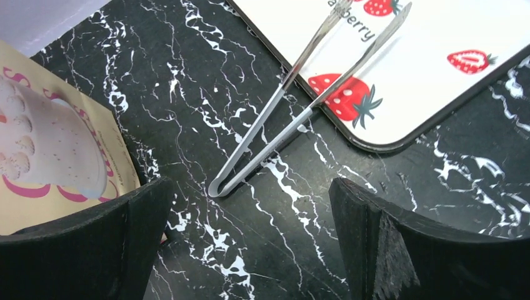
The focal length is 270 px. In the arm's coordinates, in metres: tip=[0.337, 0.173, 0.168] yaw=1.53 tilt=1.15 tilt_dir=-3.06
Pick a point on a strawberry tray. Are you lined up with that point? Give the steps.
Strawberry tray: at (460, 40)
Spot straight below the gripper: (291, 203)
Error right in the image ~ 0.196 m
Error up in the image ~ 0.173 m
Image right, in the arm's axes = (cos(yaw), sin(yaw)) = (cos(1.53), sin(1.53)) = (0.041, 0.999)
Image up, in the arm's axes = (-sin(yaw), cos(yaw)) = (-0.999, 0.041)
Move = error right * image right + error up * image up = 0.196 * (0.041, 0.999) + 0.173 * (-0.999, 0.041) = (-0.165, 0.203) m
Goal = tip + move = (0.337, 0.173) + (-0.165, 0.203) = (0.172, 0.376) m
Length of the move = sqrt((-0.165)**2 + 0.203**2) = 0.262 m
Lined up (within 0.02 m)? 0.262 >= 0.02, so no
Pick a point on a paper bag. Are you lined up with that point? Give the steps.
Paper bag: at (67, 168)
Spot straight below the gripper: (291, 203)
Error right in the image ~ -0.175 m
Error up in the image ~ 0.025 m
Image right, in the arm's axes = (cos(yaw), sin(yaw)) = (cos(1.53), sin(1.53)) = (0.041, 0.999)
Image up, in the arm's axes = (-sin(yaw), cos(yaw)) = (-0.999, 0.041)
Move = error right * image right + error up * image up = -0.175 * (0.041, 0.999) + 0.025 * (-0.999, 0.041) = (-0.032, -0.174) m
Goal = tip + move = (0.337, 0.173) + (-0.032, -0.174) = (0.305, -0.001) m
Length of the move = sqrt((-0.032)**2 + (-0.174)**2) = 0.177 m
Lined up (within 0.02 m)? 0.177 >= 0.02, so no
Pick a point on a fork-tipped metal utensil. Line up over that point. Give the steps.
Fork-tipped metal utensil: at (398, 21)
Spot straight below the gripper: (291, 203)
Error right in the image ~ 0.135 m
Error up in the image ~ 0.208 m
Image right, in the arm's axes = (cos(yaw), sin(yaw)) = (cos(1.53), sin(1.53)) = (0.041, 0.999)
Image up, in the arm's axes = (-sin(yaw), cos(yaw)) = (-0.999, 0.041)
Move = error right * image right + error up * image up = 0.135 * (0.041, 0.999) + 0.208 * (-0.999, 0.041) = (-0.202, 0.143) m
Goal = tip + move = (0.337, 0.173) + (-0.202, 0.143) = (0.135, 0.316) m
Length of the move = sqrt((-0.202)**2 + 0.143**2) = 0.247 m
Lined up to begin with (within 0.02 m)? 0.247 >= 0.02, so no
